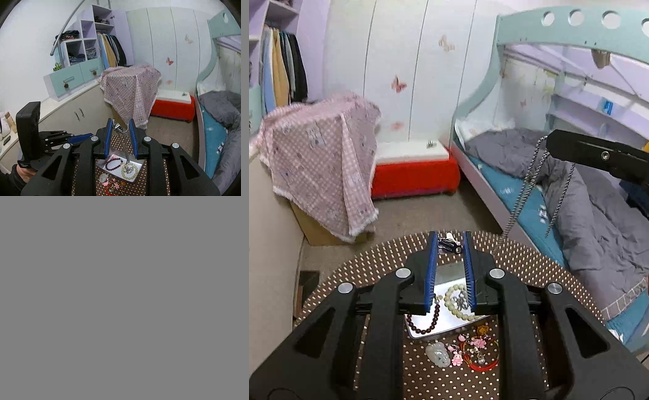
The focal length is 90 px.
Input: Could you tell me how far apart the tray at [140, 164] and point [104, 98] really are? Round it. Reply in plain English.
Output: The distance of the tray at [140, 164] from point [104, 98] is about 100 centimetres.
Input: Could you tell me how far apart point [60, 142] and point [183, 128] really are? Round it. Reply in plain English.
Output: The distance of point [60, 142] from point [183, 128] is about 150 centimetres.
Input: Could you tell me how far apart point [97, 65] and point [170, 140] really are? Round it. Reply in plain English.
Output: The distance of point [97, 65] from point [170, 140] is about 140 centimetres.
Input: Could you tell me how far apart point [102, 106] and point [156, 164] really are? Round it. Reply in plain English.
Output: The distance of point [102, 106] from point [156, 164] is about 119 centimetres.
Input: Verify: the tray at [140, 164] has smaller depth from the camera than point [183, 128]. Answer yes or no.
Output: Yes.
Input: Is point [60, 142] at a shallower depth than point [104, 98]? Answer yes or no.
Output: Yes.
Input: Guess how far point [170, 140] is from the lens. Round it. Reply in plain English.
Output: Point [170, 140] is at a depth of 102 centimetres.
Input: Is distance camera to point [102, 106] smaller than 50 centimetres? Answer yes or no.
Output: No.
